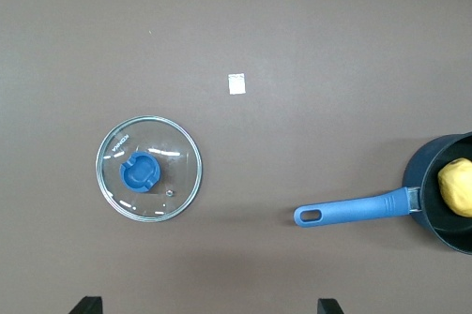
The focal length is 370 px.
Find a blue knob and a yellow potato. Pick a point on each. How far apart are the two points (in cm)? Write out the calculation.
Blue knob: pixel (141, 171), depth ≈ 53.2 cm
Yellow potato: pixel (464, 191), depth ≈ 49.4 cm
Offset across the image ≈ 45.1 cm
Depth offset = 53.2 - 49.4 = 3.8 cm
Total distance = √(offset across the image² + depth offset²) = √(45.1² + 3.8²) = 45.3 cm
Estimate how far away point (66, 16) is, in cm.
57.5
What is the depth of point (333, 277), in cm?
57.9
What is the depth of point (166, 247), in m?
0.591
